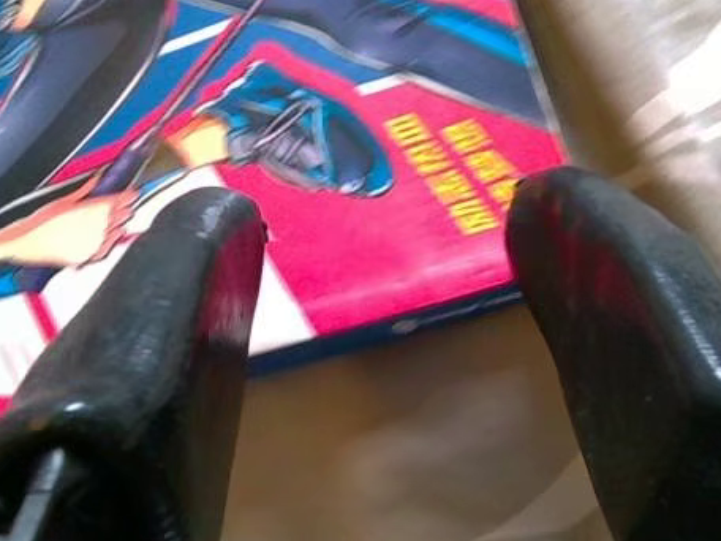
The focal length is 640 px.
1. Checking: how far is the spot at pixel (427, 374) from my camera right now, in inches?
Estimated at 4.3 inches.
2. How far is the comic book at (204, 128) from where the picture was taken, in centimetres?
Around 13.0 centimetres.
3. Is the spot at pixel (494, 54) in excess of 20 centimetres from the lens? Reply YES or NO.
NO
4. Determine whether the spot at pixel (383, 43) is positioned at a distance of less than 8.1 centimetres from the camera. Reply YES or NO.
NO
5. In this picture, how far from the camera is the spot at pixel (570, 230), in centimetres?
Estimated at 8.5 centimetres.
